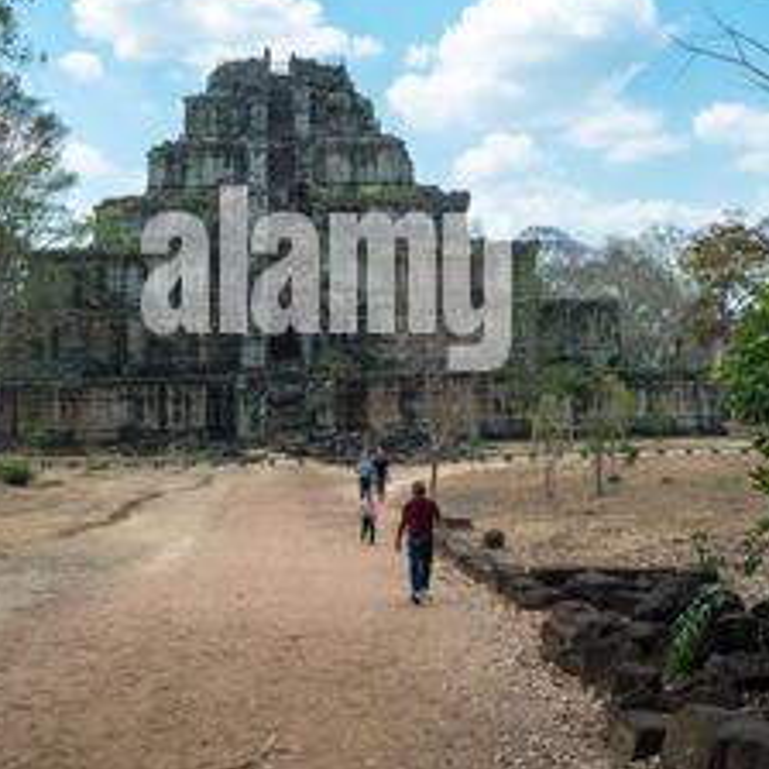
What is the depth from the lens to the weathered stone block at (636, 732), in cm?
647.7
